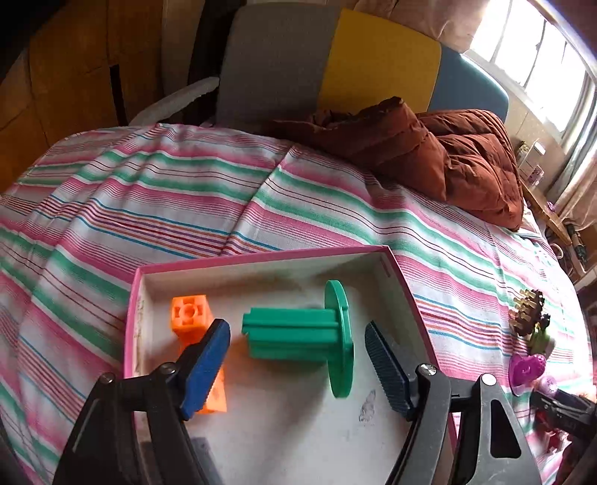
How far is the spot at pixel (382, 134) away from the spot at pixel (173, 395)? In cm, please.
29.8 centimetres
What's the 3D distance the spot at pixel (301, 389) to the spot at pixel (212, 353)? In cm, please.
7.0 centimetres
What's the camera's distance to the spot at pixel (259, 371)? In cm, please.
13.2 centimetres
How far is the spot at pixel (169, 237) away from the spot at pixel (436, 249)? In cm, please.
27.4 centimetres
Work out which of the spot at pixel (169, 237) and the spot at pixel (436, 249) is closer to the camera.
the spot at pixel (169, 237)
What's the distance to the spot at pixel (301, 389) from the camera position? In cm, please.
12.9 centimetres
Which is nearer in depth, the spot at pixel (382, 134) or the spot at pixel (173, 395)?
the spot at pixel (173, 395)
